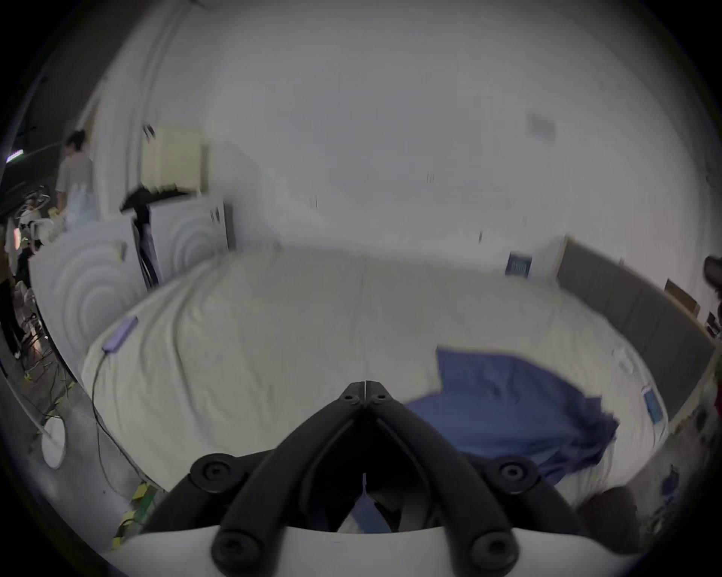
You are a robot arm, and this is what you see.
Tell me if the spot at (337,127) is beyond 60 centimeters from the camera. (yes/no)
yes

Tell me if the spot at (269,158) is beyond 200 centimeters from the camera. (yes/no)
no

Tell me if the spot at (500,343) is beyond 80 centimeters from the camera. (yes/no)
no

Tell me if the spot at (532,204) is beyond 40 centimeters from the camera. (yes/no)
yes

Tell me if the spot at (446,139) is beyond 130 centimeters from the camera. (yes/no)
no

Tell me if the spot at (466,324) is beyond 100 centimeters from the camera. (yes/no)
no

